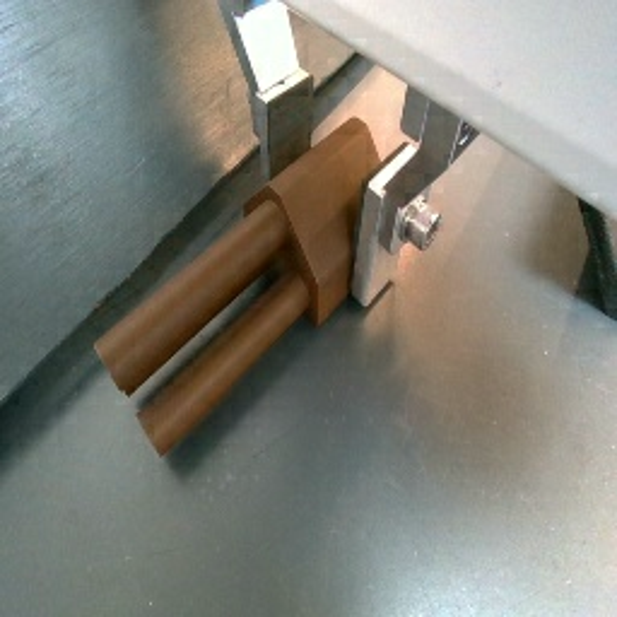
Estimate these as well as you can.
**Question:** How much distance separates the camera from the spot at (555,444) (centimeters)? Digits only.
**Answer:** 11.2

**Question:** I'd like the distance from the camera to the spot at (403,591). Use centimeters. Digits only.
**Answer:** 9.6

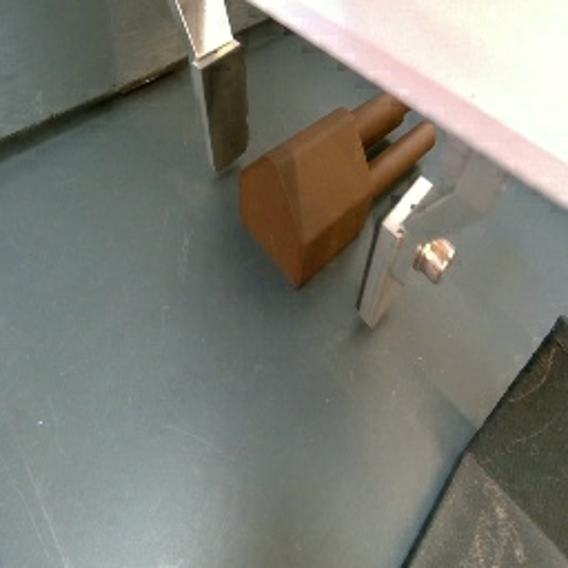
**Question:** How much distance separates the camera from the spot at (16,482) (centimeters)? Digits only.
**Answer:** 10.2

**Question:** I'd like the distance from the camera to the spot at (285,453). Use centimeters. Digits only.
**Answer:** 11.1

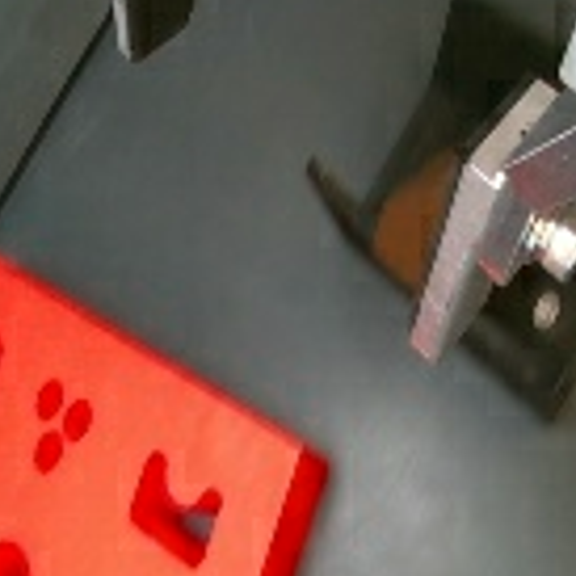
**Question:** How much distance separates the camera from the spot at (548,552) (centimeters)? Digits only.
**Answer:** 29.5

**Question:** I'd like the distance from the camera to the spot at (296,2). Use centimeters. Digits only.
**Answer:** 39.5

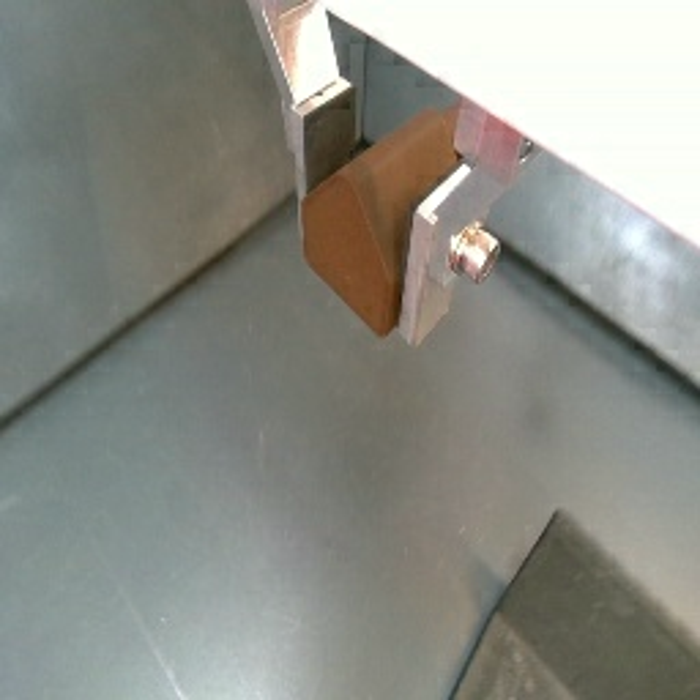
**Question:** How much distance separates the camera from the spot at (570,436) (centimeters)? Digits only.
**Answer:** 22.0

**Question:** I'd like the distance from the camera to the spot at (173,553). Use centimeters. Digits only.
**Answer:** 18.5

